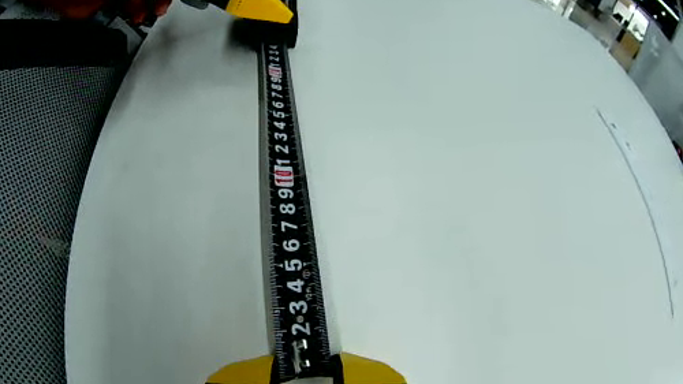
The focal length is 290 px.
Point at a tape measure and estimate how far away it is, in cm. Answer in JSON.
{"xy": [301, 346], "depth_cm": 10.9}
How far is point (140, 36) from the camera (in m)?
0.275
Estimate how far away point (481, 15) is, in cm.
26.8
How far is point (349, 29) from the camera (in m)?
0.235
